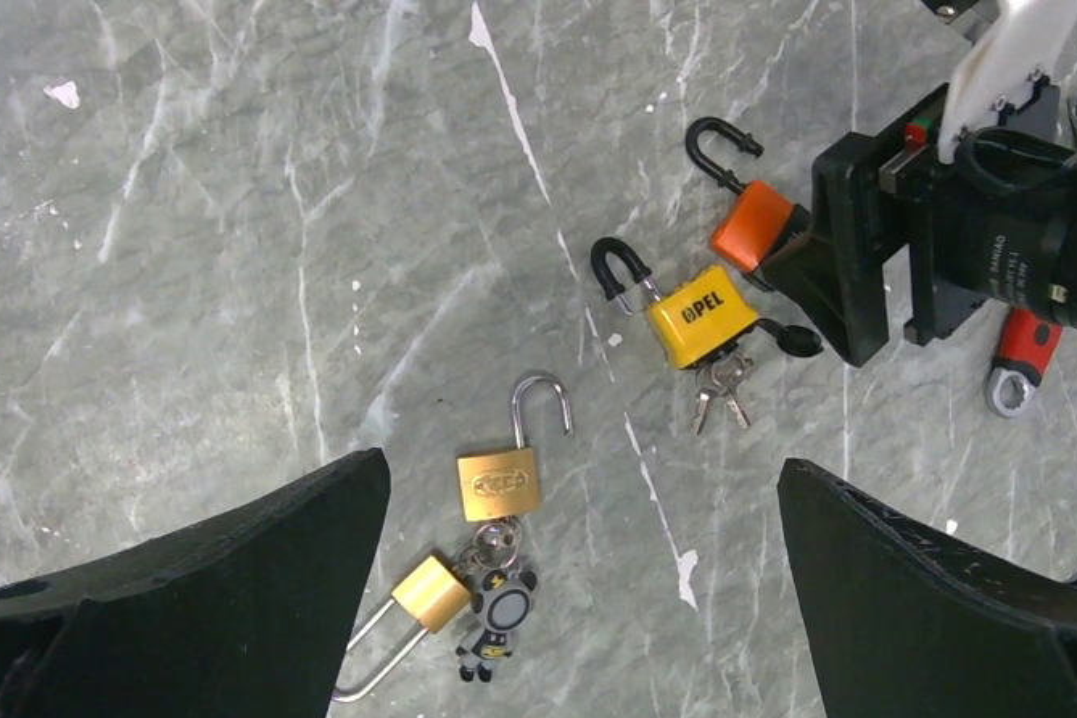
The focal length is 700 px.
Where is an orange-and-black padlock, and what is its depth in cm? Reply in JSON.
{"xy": [763, 221], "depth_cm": 35.9}
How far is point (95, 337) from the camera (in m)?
0.291
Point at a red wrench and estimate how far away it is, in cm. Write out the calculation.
Position in the image: (1029, 342)
Edge pixels: (996, 356), (1043, 376)
Apparent size = √((1043 - 996)² + (376 - 356)²) = 51 px
Actual size ≈ 3.3 cm
Depth = focal length × actual size / apparent size = 700 × 3.3 / 51 = 45.3 cm
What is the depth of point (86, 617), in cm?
6.5
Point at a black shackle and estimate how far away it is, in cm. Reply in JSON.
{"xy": [707, 124], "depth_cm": 36.6}
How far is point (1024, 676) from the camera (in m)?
0.062
